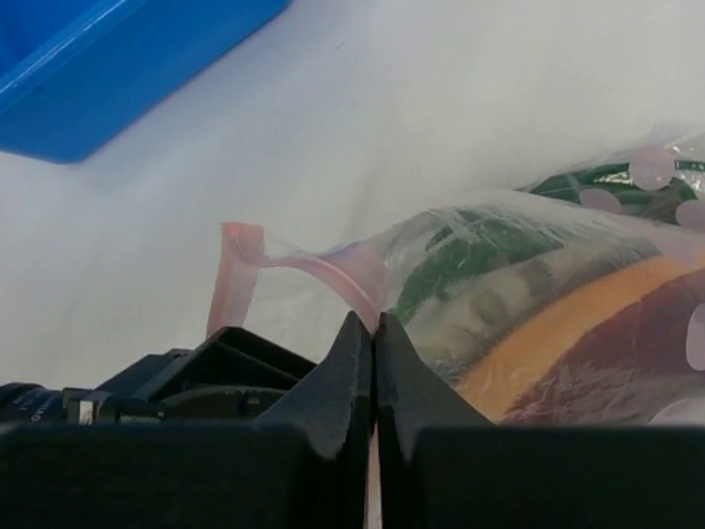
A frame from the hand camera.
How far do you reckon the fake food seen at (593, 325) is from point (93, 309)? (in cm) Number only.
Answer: 36.7
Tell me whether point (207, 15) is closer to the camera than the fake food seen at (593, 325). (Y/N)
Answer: N
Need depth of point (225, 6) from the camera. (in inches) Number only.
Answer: 16.0
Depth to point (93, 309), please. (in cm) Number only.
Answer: 45.4
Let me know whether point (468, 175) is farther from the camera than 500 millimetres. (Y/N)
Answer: N
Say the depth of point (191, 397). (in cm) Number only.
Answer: 16.6
